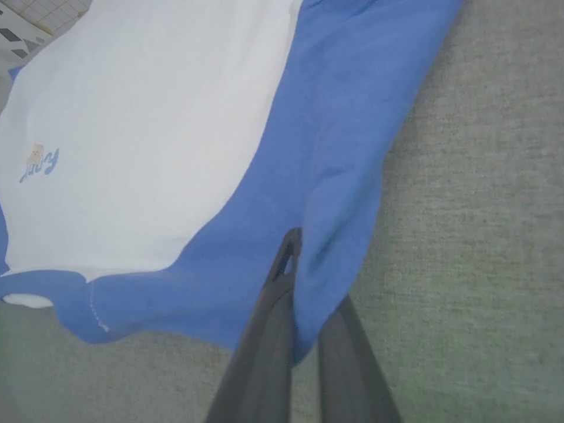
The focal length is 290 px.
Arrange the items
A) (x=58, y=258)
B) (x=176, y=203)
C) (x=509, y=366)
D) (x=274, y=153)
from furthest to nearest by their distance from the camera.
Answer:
(x=58, y=258) > (x=176, y=203) > (x=274, y=153) > (x=509, y=366)

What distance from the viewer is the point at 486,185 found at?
0.103m

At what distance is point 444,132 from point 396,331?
81 mm

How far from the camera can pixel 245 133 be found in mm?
162

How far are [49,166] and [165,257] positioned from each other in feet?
0.548

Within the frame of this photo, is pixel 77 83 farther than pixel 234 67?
Yes

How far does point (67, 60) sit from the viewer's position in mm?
280

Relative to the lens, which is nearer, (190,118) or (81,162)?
(190,118)

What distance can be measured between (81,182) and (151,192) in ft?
0.253

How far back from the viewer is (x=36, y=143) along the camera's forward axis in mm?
269

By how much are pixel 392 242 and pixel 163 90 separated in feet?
0.598

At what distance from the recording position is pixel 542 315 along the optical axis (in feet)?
0.282

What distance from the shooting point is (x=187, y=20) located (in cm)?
20.8

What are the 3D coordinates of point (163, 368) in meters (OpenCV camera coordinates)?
(-0.060, 0.080, 0.148)

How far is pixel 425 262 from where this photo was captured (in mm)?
106

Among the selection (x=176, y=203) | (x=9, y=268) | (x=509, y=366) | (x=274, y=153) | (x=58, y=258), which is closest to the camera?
(x=509, y=366)

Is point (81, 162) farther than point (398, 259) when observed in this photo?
Yes

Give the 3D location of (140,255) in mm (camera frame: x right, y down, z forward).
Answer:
(-83, 26, 174)

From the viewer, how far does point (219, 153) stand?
0.167m

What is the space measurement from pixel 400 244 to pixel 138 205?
15.6 centimetres

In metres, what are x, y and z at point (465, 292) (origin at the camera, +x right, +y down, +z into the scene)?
(0.064, 0.028, 0.098)

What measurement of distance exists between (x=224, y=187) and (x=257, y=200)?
0.093 ft

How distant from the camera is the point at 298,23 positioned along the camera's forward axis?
15.1 cm
